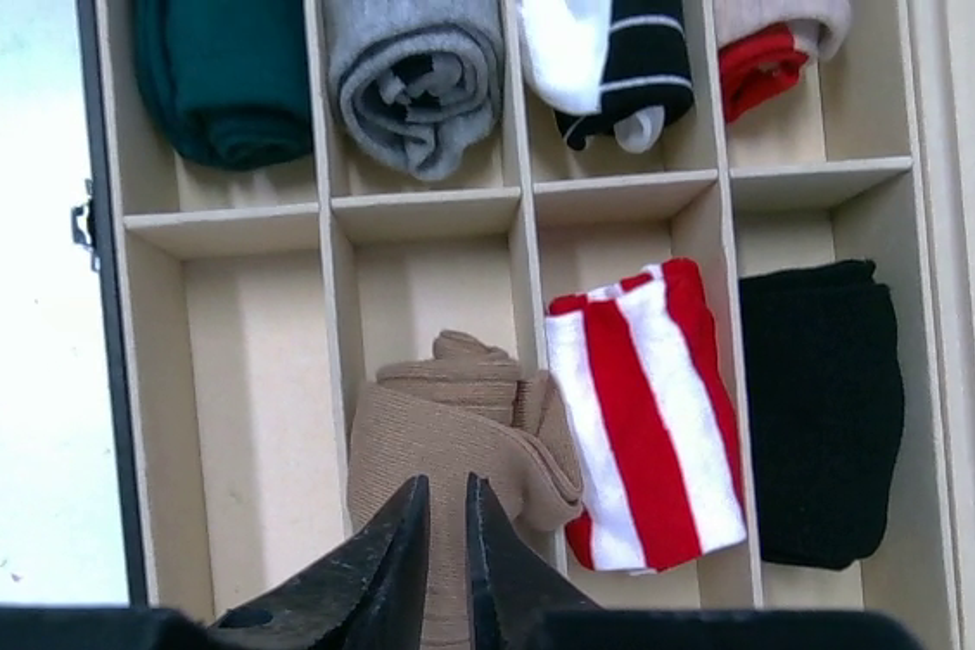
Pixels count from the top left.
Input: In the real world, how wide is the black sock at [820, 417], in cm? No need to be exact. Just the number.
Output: 4
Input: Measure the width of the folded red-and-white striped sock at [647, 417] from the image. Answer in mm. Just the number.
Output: 46
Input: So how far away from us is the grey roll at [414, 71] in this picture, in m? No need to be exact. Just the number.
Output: 0.19
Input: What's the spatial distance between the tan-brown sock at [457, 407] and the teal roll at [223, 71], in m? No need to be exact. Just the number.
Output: 0.11
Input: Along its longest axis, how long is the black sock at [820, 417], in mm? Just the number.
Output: 89
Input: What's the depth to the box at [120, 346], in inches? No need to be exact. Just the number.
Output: 7
